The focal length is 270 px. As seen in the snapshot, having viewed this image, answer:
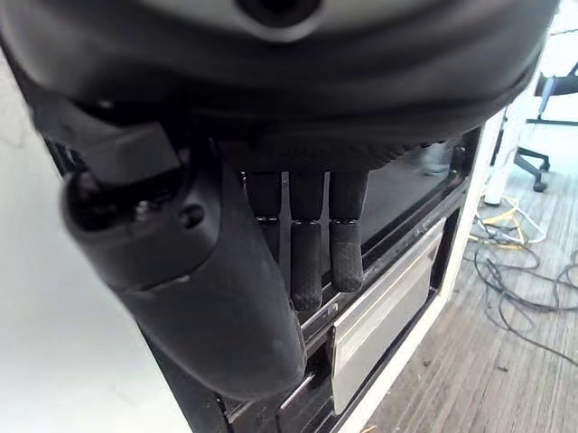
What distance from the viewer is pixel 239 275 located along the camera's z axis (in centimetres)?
6.1

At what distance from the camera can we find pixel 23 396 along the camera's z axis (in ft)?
0.261

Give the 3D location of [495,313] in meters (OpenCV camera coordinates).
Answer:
(0.704, 0.296, 0.930)

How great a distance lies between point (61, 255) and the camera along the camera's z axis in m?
0.077

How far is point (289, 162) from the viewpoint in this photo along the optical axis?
70 mm

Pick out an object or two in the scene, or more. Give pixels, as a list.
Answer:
- silver panel (384, 315)

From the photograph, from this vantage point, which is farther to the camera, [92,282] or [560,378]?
[560,378]

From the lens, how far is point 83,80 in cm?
4.8

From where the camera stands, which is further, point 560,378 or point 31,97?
point 560,378

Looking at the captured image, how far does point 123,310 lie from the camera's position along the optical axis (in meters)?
0.095

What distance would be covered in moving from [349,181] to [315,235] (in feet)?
0.105

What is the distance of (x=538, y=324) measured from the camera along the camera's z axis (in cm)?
87.9

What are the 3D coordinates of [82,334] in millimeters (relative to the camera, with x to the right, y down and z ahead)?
(-65, 34, 87)

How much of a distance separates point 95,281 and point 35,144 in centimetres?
4.2

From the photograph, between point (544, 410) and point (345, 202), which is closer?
point (345, 202)

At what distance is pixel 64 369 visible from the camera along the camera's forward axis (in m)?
0.086

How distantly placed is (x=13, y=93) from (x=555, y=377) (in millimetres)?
1128
